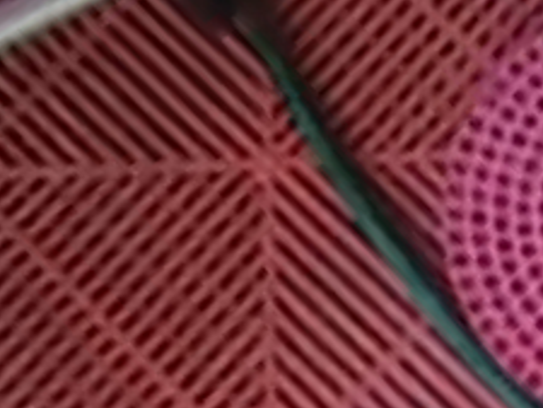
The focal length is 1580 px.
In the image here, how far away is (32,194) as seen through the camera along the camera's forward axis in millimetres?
975

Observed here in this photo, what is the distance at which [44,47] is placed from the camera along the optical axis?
37.19 inches

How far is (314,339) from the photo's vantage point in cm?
94.7

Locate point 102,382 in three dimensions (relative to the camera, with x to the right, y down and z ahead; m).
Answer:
(-0.099, 0.106, 0.965)

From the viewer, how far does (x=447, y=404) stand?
0.927 meters

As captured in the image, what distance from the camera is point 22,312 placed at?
973mm

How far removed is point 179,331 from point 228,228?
0.068 meters

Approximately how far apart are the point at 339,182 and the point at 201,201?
0.084 meters

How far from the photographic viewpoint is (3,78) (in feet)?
3.127

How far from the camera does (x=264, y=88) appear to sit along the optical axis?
0.962m

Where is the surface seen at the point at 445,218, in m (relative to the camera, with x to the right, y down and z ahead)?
(0.101, 0.009, 0.925)

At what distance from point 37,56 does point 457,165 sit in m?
0.254

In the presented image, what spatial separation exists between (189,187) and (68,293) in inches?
3.72

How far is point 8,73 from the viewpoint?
0.952 metres

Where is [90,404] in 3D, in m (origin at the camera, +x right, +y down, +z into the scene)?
(-0.106, 0.118, 0.963)

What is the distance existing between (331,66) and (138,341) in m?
0.203

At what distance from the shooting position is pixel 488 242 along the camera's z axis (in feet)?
3.018
